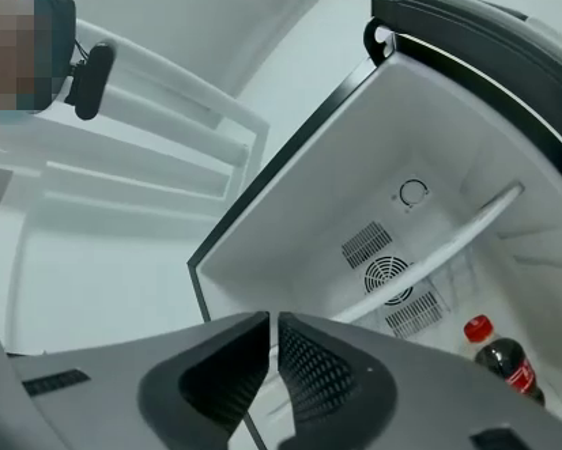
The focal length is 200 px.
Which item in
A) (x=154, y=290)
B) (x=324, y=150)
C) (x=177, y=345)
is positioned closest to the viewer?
(x=177, y=345)

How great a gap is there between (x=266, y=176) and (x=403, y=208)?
236 millimetres

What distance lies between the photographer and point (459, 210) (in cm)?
25.3

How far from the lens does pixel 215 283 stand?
30.5cm

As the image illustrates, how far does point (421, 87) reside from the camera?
0.140 metres

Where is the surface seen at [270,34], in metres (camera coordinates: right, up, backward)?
(-0.094, 1.766, -1.465)

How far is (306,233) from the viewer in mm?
336

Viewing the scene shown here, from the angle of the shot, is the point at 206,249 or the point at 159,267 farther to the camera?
the point at 159,267

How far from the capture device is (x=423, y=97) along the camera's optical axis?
5.75 inches

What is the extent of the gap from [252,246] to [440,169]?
29.4cm

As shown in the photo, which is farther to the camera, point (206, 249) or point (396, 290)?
point (206, 249)

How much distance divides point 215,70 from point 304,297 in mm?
2175

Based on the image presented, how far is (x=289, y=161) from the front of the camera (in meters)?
0.208

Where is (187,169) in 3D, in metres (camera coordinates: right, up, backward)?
(-0.517, 0.304, -1.040)

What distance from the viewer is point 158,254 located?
0.728 meters

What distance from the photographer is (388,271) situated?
0.307 meters

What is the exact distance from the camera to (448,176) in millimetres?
235

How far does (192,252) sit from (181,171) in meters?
0.475

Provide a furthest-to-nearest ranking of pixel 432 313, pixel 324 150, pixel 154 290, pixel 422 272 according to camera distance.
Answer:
1. pixel 154 290
2. pixel 432 313
3. pixel 324 150
4. pixel 422 272

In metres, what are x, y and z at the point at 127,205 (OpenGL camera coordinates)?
(-0.659, 0.076, -0.753)

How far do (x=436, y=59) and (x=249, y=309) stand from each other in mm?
378

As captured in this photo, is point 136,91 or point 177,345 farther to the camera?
point 136,91

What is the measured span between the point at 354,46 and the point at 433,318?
3.455 feet
